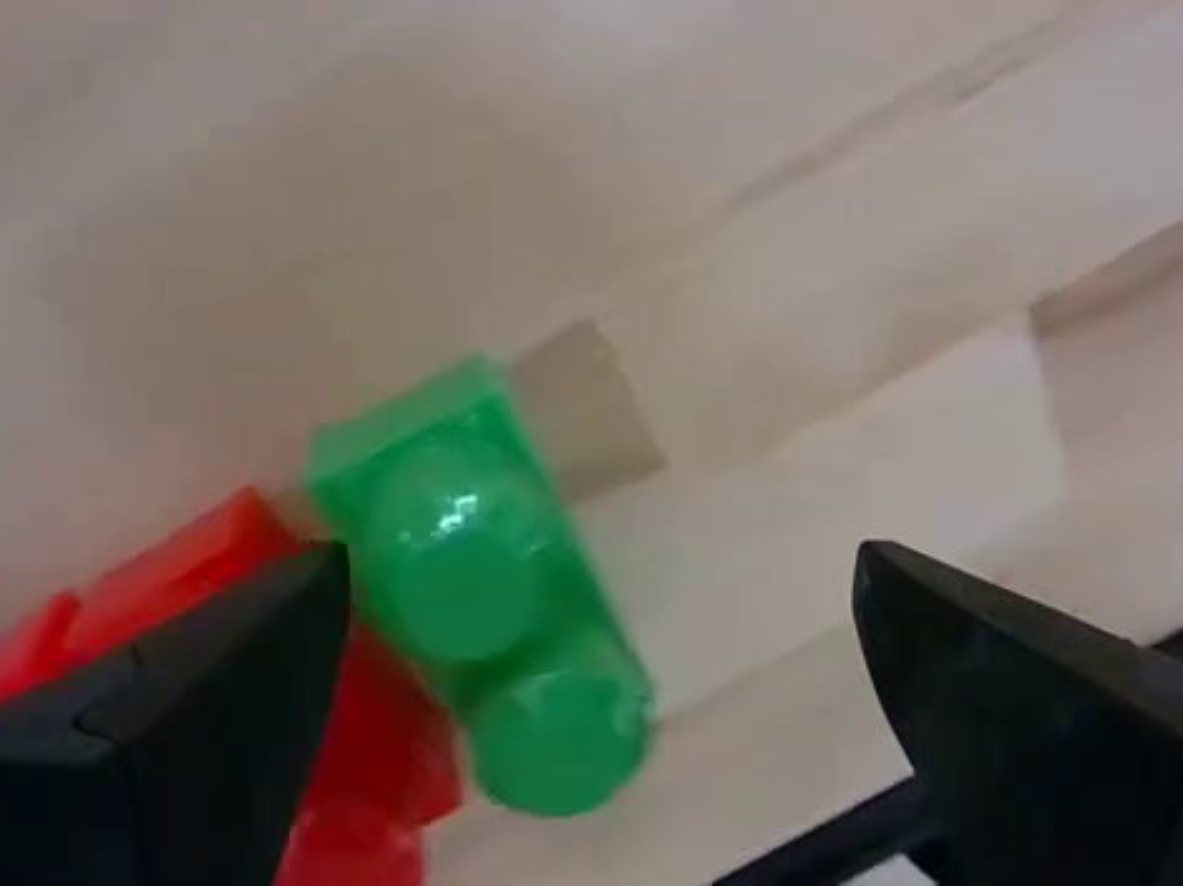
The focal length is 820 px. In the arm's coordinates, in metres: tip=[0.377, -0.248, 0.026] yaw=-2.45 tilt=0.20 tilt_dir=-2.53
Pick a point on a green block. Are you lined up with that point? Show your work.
Green block: at (474, 585)
Going straight down, the gripper lands at: (554, 478)
Gap right in the image ≈ -0.019 m
Gap up in the image ≈ 0.003 m
Image right, in the arm's axes = (cos(yaw), sin(yaw)) = (cos(-2.45), sin(-2.45)) = (-0.770, -0.638)
Image up, in the arm's axes = (-sin(yaw), cos(yaw)) = (0.638, -0.770)
Move = gap right × image right + gap up × image up = -0.019 × (-0.770, -0.638) + 0.003 × (0.638, -0.770) = (0.017, 0.010) m
New position = tip + move = (0.377, -0.248) + (0.017, 0.010) = (0.394, -0.238) m
Length of the move = √(0.017² + 0.010²) = 0.01972 m
Lined up (within 0.02 m)? 0.01972 < 0.02, so yes
